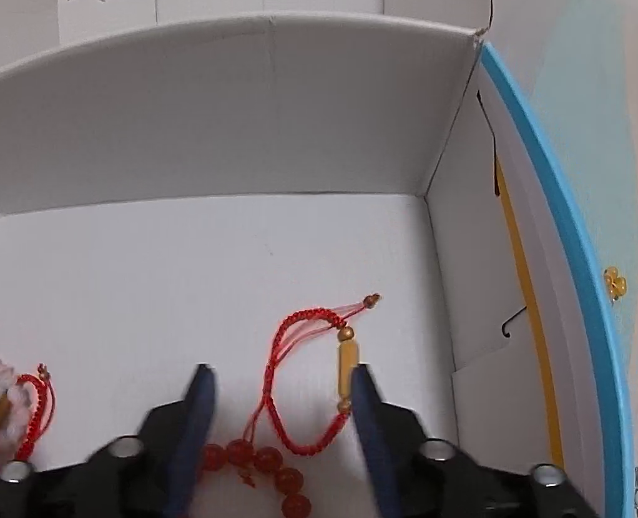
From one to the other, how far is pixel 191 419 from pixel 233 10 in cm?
36.7

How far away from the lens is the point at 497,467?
13.0 cm

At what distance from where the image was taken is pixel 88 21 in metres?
0.295

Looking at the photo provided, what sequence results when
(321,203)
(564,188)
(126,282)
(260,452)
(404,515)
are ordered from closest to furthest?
(404,515), (564,188), (260,452), (126,282), (321,203)

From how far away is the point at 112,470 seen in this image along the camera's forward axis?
0.062 metres

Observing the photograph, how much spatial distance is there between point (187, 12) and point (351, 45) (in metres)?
0.262

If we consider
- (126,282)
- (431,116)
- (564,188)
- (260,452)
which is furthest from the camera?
(126,282)

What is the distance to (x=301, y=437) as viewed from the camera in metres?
0.170

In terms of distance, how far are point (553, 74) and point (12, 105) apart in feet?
1.806

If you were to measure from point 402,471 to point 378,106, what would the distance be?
0.162 m

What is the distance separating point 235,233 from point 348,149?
0.082m

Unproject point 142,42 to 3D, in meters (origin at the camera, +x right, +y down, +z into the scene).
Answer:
(-0.075, -0.097, 0.137)

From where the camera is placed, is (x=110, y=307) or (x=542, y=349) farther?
(x=110, y=307)

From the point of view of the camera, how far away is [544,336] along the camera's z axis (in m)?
0.109

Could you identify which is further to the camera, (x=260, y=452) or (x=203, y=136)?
(x=203, y=136)

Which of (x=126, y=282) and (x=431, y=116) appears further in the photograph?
(x=126, y=282)

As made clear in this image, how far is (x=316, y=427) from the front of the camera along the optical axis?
17.3 centimetres

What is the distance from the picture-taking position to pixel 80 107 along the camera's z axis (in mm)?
159

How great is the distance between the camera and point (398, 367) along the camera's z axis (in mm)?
190

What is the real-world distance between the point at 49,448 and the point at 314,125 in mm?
229

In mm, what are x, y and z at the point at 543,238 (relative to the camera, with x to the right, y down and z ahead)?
(74, -8, 111)

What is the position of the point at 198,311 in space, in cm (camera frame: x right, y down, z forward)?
(-6.5, 2.8, 19.9)

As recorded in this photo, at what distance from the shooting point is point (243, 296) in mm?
205
